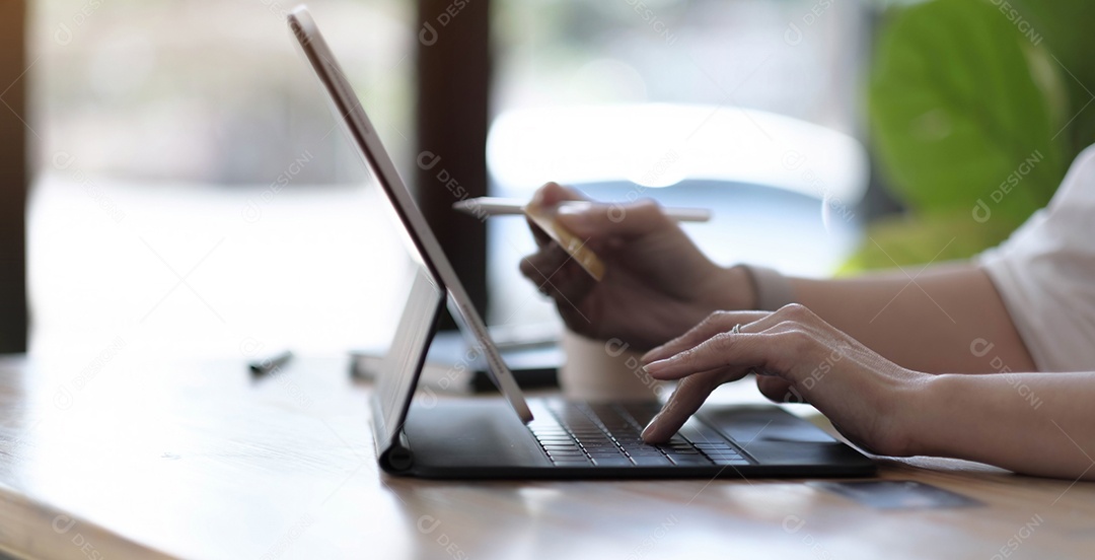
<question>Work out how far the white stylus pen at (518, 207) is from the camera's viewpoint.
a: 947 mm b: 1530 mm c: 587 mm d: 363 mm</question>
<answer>a</answer>
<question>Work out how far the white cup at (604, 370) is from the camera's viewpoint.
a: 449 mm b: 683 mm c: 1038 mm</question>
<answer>c</answer>
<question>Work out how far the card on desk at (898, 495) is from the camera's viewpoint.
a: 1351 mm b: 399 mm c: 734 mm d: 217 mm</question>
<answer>c</answer>
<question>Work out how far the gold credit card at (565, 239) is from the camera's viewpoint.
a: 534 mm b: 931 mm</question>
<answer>b</answer>
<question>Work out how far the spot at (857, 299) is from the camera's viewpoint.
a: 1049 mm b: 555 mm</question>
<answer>a</answer>
